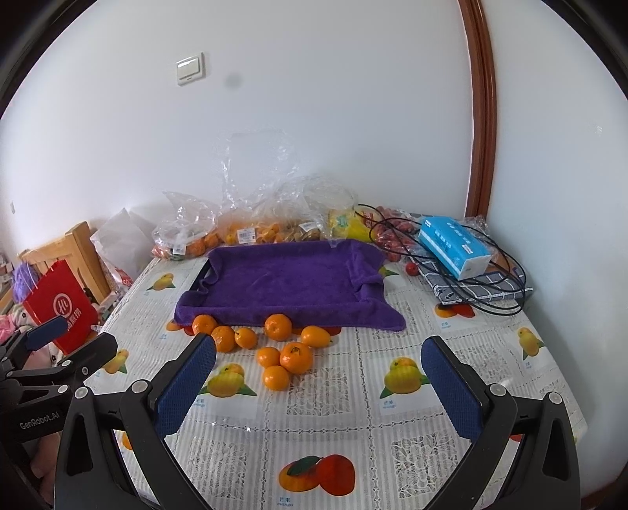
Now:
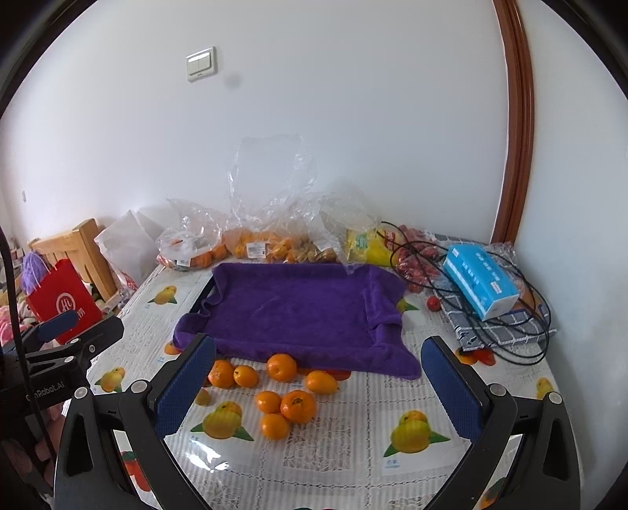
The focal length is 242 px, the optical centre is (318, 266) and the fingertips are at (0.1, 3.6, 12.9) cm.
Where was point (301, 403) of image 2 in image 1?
[298, 352]
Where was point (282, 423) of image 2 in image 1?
[282, 375]
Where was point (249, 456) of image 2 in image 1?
[253, 409]
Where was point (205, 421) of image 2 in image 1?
[209, 383]
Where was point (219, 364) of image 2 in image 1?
[221, 328]
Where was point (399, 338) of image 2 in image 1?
[382, 297]
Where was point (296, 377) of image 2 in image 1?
[292, 336]
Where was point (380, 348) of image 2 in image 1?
[365, 302]
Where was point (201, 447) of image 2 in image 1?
[207, 408]
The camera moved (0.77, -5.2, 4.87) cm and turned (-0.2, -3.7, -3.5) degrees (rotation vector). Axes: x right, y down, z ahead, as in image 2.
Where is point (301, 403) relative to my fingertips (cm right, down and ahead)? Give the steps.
Match in image 1: (298, 352)
Lens distortion: too large to triangulate
Depth by eye ≈ 24.8 cm
Right of the camera ≈ -2.1 cm
Down from the camera ≈ 15.9 cm
Offset = (right, down, depth) - fingertips = (-2.1, 15.9, 24.8) - (0.1, 3.6, 12.9) = (-2.2, 12.3, 11.9) cm
Between the fingers? no
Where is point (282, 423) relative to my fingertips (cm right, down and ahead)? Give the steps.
Match in image 1: (282, 375)
Lens distortion: too large to triangulate
Depth by eye ≈ 23.7 cm
Right of the camera ≈ -4.3 cm
Down from the camera ≈ 18.3 cm
Offset = (right, down, depth) - fingertips = (-4.3, 18.3, 23.7) - (0.1, 3.6, 12.9) = (-4.4, 14.7, 10.8) cm
Between the fingers? no
